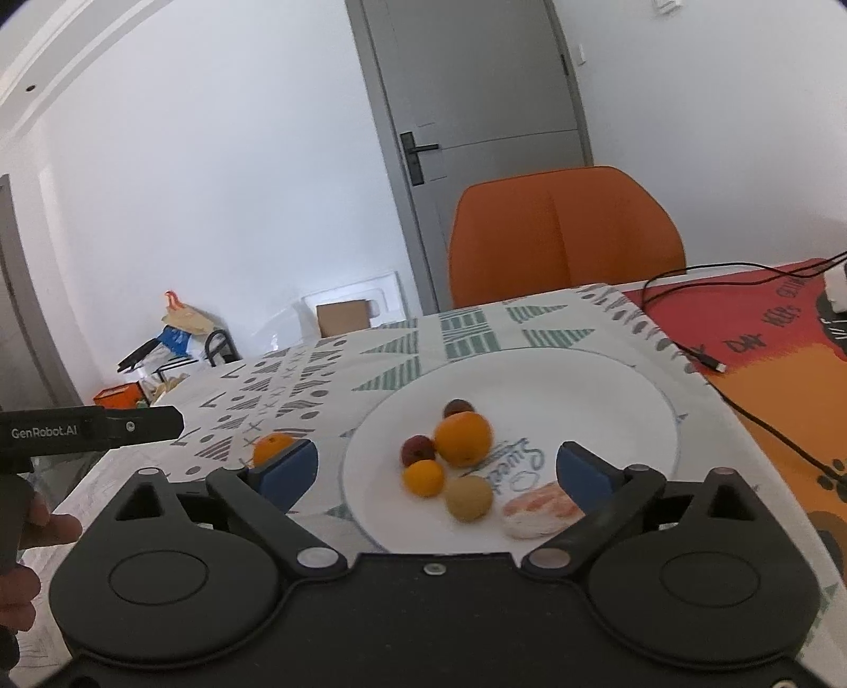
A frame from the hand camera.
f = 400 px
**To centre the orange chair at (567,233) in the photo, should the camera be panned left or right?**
Right.

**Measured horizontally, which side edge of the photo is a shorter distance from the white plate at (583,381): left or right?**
Right.

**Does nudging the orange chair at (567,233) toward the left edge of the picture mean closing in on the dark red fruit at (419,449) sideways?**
Yes.

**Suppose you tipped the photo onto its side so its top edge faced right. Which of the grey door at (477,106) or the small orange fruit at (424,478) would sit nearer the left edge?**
The small orange fruit.

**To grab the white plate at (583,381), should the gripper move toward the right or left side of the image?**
Right.

